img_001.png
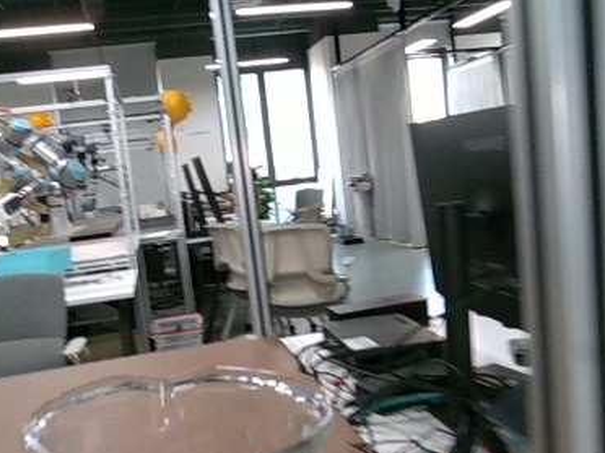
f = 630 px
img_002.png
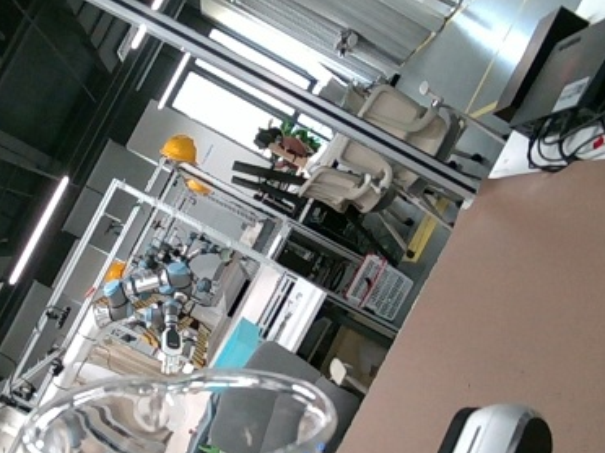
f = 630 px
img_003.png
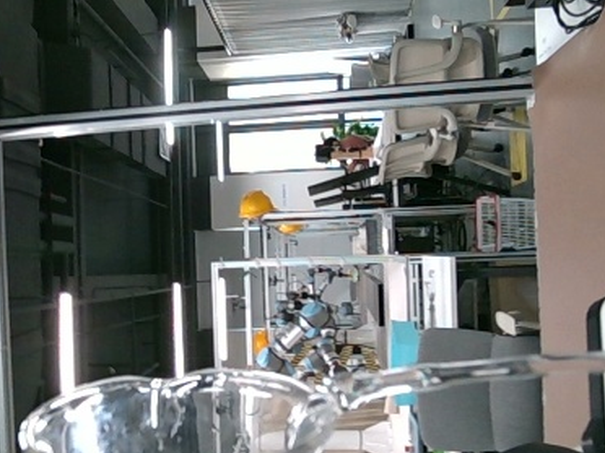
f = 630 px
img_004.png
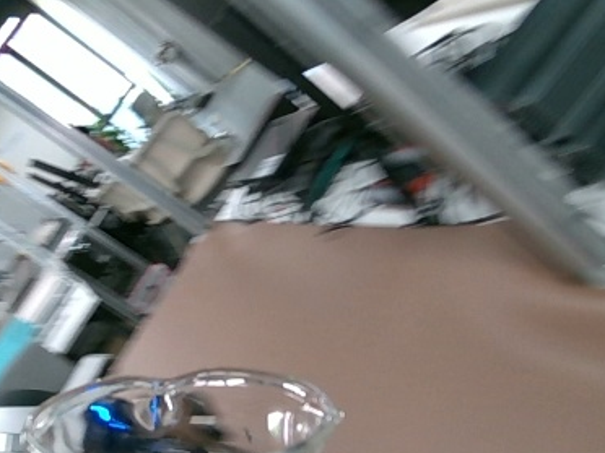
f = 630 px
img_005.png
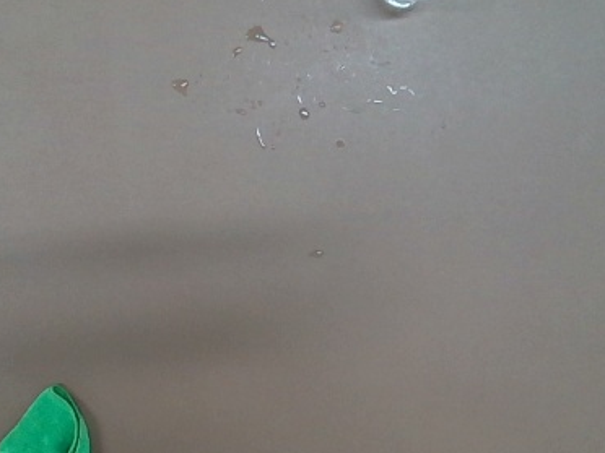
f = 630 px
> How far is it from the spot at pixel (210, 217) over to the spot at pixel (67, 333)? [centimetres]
19.8
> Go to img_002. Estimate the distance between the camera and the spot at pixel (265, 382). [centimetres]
12.5
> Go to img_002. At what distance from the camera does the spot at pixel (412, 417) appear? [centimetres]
108.5
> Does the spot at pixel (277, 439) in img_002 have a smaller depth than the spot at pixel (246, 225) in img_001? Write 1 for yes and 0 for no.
1
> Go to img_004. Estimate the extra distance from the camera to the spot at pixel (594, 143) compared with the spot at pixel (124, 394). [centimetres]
44.2
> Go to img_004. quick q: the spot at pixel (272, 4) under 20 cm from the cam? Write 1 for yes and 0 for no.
0
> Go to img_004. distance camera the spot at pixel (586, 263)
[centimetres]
50.5
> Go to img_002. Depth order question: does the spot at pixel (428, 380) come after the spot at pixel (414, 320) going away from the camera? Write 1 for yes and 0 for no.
0
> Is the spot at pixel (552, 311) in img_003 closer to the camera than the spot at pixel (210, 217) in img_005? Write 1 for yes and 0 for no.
0
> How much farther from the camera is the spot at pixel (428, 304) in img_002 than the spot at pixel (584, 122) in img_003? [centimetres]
23.5
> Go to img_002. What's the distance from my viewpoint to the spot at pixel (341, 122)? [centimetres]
131.1
